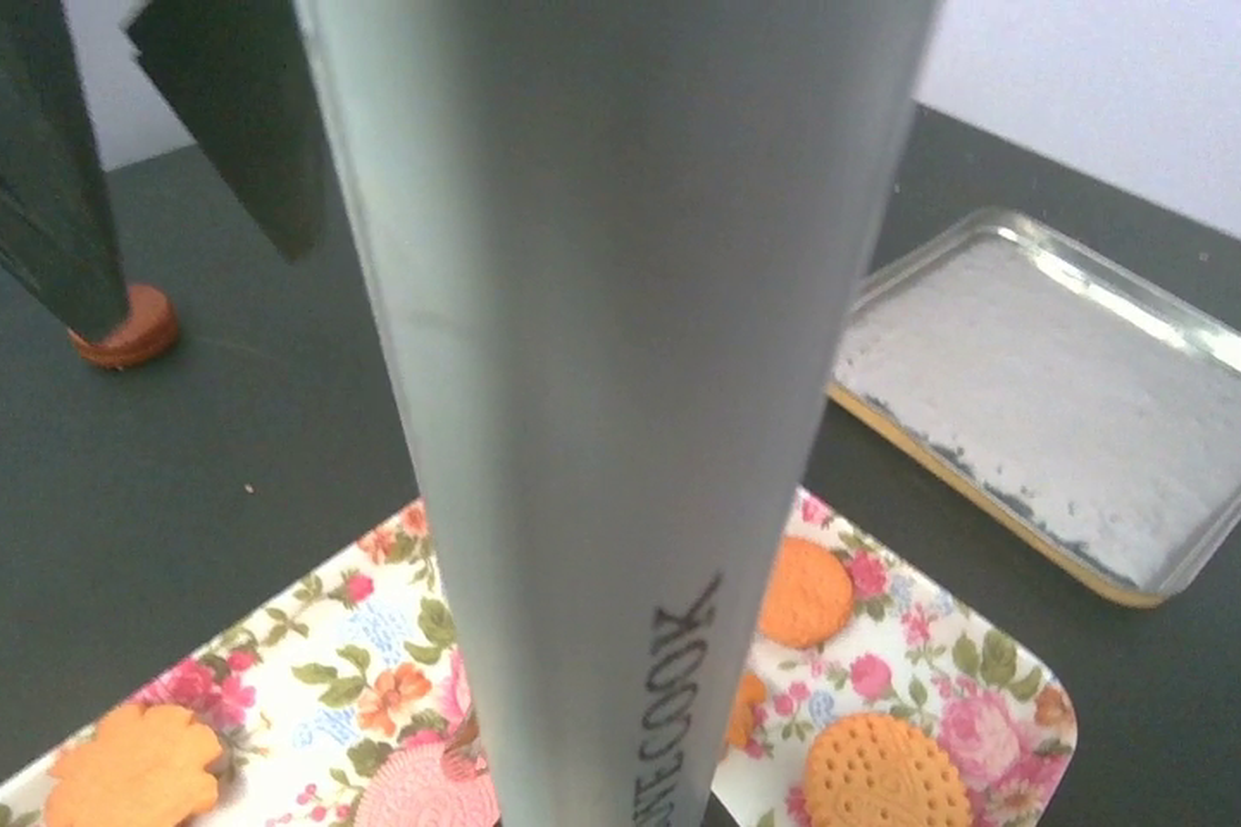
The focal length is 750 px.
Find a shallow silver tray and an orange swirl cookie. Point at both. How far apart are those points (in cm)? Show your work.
Shallow silver tray: at (1079, 400), depth ≈ 33.8 cm
Orange swirl cookie: at (881, 776), depth ≈ 22.0 cm
Gap in the image plane ≈ 17.8 cm
Depth gap = 33.8 - 22.0 = 11.8 cm
Total distance = sqrt(gap in the image plane^2 + depth gap^2) = sqrt(17.8^2 + 11.8^2) = 21.4 cm
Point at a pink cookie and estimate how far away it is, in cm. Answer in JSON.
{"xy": [409, 776], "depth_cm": 22.4}
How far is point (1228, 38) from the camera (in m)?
0.41
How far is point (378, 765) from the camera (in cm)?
22.9
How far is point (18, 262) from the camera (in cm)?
13.9
